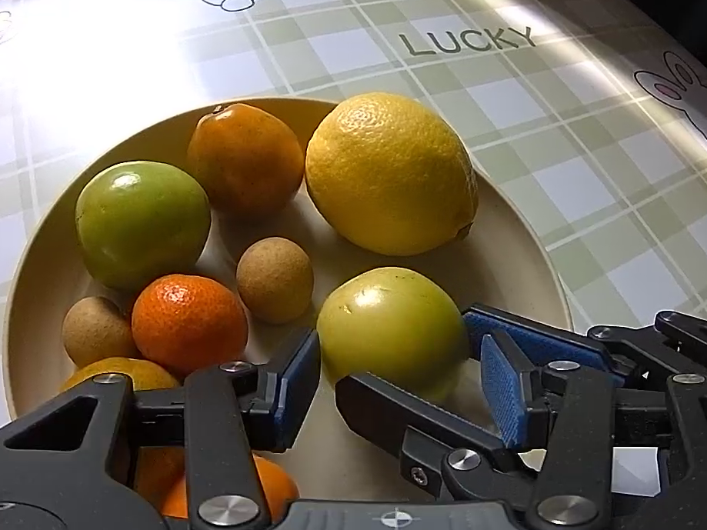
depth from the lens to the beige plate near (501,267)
Looks like 21.6 centimeters.

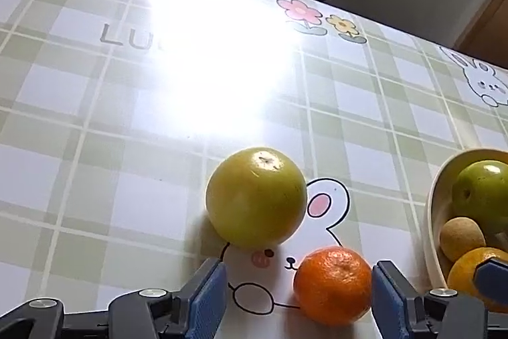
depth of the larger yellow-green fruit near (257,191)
Looks like 20.7 centimeters.

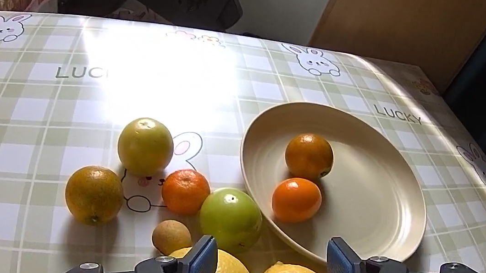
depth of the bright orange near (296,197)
Looks like 26.2 centimeters.

